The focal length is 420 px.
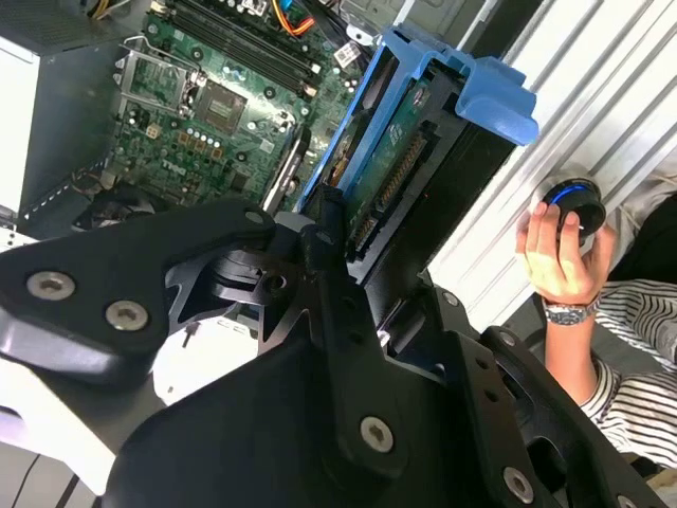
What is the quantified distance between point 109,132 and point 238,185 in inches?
5.59

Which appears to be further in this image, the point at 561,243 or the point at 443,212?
the point at 561,243

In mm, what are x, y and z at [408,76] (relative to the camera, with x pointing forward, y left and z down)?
(126, -22, -53)

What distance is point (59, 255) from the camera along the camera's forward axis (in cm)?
7.1

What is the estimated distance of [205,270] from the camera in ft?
0.325

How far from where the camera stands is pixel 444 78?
0.109m

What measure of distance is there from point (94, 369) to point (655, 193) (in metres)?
0.865

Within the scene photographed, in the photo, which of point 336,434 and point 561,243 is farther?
point 561,243

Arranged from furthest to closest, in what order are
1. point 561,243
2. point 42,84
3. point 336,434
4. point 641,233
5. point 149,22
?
point 641,233
point 561,243
point 149,22
point 42,84
point 336,434

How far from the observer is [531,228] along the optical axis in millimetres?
468

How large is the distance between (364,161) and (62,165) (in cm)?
33.7

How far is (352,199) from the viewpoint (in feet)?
0.478

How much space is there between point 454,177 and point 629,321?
0.812 m

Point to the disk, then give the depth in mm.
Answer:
[423, 170], 116 mm

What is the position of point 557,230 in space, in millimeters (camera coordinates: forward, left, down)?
(450, -239, -24)

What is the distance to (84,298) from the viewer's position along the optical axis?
0.216ft

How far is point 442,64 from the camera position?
0.376 ft

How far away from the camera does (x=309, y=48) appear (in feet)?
1.271
